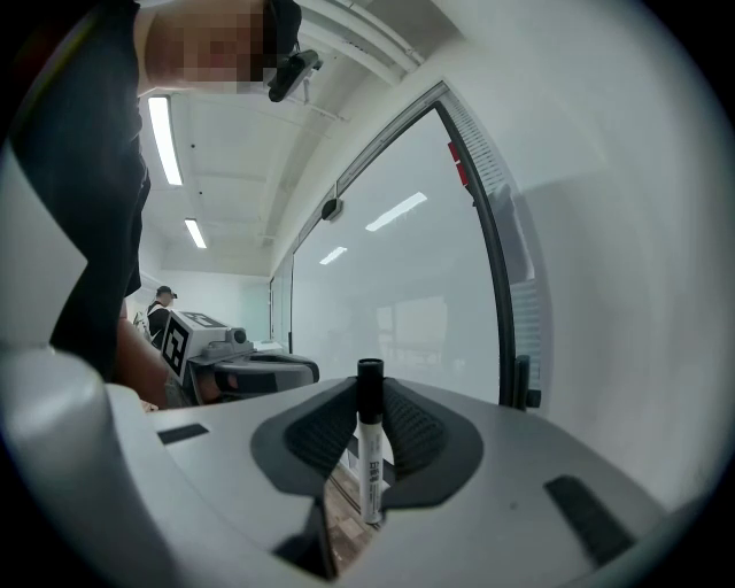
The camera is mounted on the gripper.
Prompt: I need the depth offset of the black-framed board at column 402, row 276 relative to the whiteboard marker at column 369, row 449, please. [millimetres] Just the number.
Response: 267

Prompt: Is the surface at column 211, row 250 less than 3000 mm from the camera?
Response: No

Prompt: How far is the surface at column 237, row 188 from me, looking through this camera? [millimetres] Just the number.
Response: 2301

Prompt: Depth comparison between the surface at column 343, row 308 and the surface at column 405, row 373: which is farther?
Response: surface at column 343, row 308

